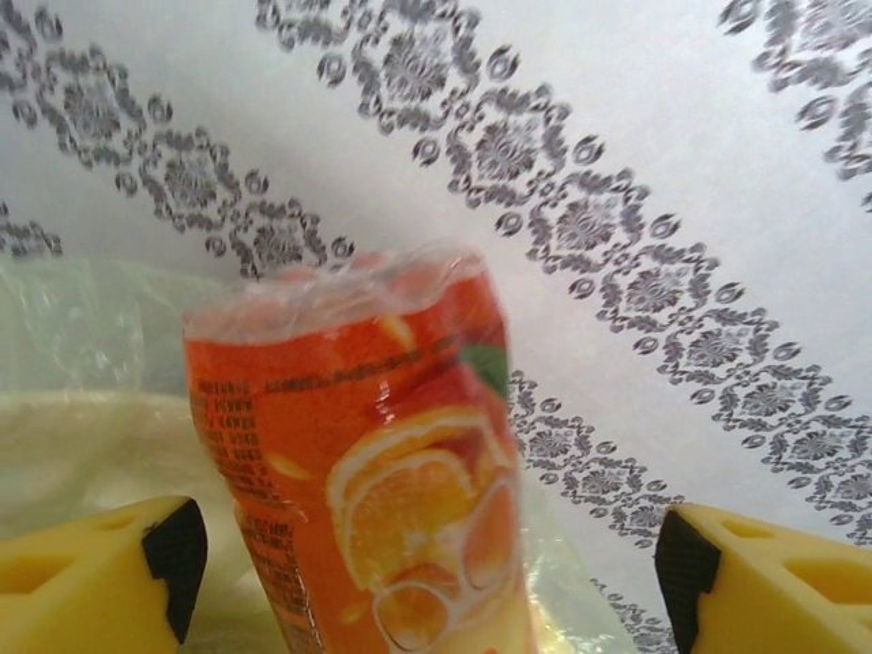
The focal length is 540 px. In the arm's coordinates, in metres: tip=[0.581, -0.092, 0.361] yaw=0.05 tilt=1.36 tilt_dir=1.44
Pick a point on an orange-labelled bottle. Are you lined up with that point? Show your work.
Orange-labelled bottle: at (361, 450)
Spot straight below the gripper: (431, 527)
Gap right in the picture ≈ -0.022 m
Gap up in the picture ≈ 0.002 m
Picture right, in the arm's axes = (cos(yaw), sin(yaw)) = (cos(0.05), sin(0.05)) = (0.999, 0.050)
Picture up, in the arm's axes = (-sin(yaw), cos(yaw)) = (-0.050, 0.999)
Move = gap right × picture right + gap up × picture up = -0.022 × (0.999, 0.050) + 0.002 × (-0.050, 0.999) = (-0.022, 0.001) m
New position = tip + move = (0.581, -0.092) + (-0.022, 0.001) = (0.559, -0.091) m
Distance to move = √((-0.022)² + 0.001²) = 0.022 m
Lined up (within 0.02 m)? 0.022 ≥ 0.02, so no
